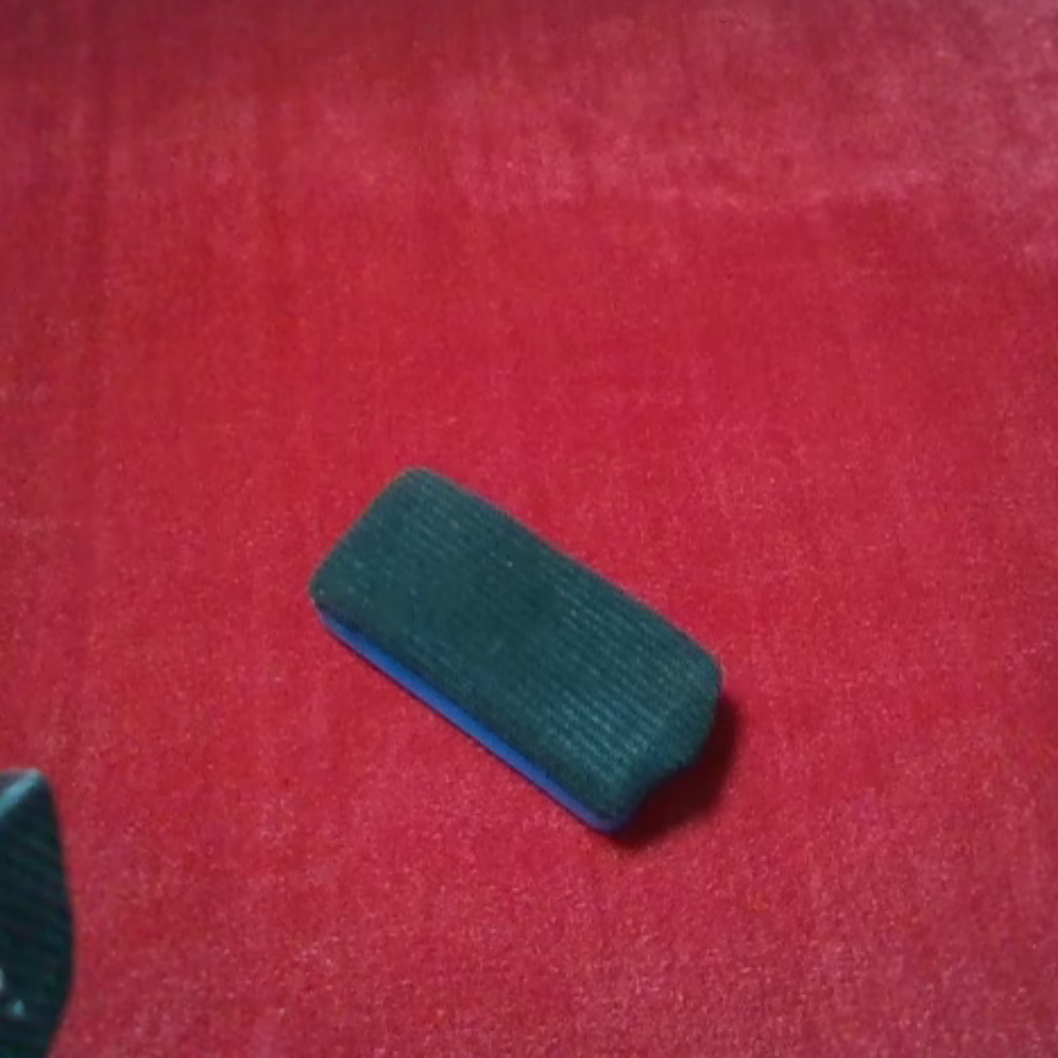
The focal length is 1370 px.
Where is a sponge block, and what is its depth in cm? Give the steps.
Position in the image: (517, 646)
Endpoints: (358, 521), (687, 767)
Span in the image = sqrt((687 - 358)^2 + (767 - 521)^2) = 411 px
Physical span: about 11.5 cm
Distance from the camera = focal length * physical span / span in the image = 1370 * 11.5 / 411 = 38.3 cm
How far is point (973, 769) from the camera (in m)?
0.39
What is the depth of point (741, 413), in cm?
44.9
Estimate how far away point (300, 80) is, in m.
0.53
